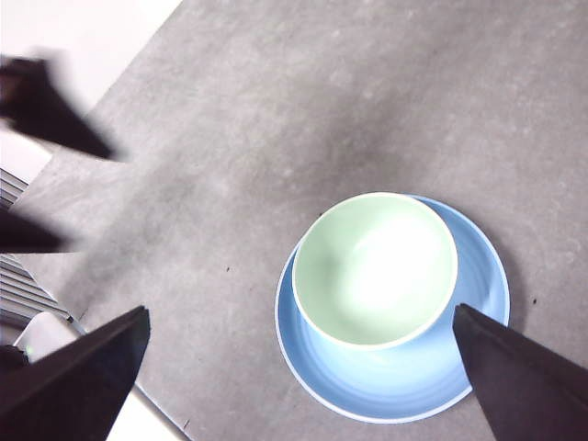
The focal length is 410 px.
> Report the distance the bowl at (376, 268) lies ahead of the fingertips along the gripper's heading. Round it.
25 centimeters.
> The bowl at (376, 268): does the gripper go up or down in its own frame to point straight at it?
Down.
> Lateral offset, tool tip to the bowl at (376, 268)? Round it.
7 centimeters right.
